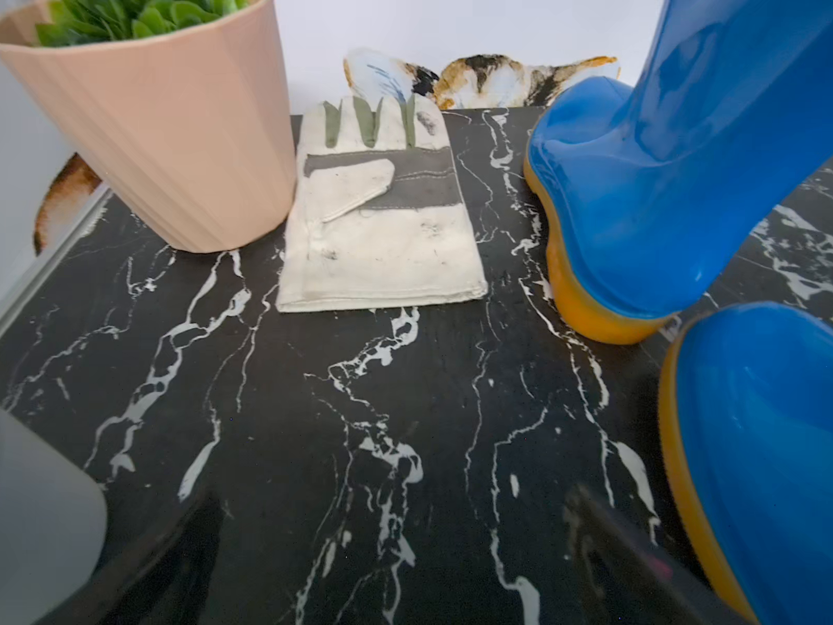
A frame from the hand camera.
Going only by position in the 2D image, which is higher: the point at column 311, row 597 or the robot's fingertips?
The robot's fingertips.
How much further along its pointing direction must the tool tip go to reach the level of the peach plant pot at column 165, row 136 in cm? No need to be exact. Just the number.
13
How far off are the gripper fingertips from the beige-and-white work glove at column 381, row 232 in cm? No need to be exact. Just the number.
18
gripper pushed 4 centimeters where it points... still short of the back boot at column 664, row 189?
Yep.
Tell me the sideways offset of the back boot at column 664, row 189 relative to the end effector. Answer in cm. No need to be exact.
11 to the right
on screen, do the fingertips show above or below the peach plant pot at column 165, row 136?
Below.
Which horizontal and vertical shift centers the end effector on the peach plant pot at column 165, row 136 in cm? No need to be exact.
11 to the left, 8 up
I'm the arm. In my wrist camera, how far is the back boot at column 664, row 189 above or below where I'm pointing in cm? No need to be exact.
6 up
